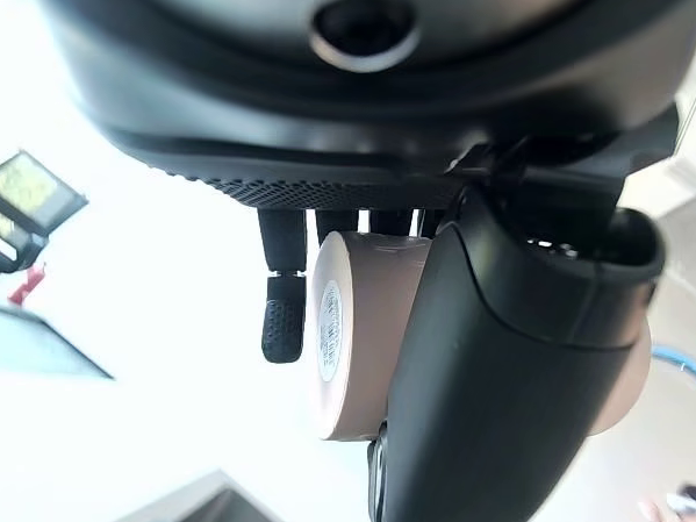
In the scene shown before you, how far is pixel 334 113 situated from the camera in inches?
2.04

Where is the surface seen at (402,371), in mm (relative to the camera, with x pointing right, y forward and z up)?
(12, 77, -25)

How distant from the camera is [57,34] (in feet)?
0.148

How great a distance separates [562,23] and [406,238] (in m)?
0.067

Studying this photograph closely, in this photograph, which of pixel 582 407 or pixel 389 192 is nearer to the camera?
pixel 582 407

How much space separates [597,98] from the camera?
0.047 meters

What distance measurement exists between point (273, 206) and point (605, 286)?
0.260ft

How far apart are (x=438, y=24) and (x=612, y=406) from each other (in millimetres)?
115

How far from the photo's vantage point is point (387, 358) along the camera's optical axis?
86 mm

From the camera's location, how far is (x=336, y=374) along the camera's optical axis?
0.095 metres

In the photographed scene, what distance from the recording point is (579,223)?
0.187ft

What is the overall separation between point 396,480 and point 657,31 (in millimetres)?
91

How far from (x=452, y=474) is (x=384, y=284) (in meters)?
0.045

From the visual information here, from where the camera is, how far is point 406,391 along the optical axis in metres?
0.075

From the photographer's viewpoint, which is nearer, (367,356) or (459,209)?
(459,209)

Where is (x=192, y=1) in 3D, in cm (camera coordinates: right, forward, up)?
(-1.9, 4.5, 3.1)

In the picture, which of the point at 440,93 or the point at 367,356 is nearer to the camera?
the point at 440,93

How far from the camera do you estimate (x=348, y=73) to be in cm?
4.9

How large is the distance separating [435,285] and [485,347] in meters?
0.015

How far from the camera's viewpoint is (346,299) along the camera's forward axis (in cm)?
9.4

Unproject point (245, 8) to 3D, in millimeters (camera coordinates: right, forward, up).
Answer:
(-12, 45, 31)
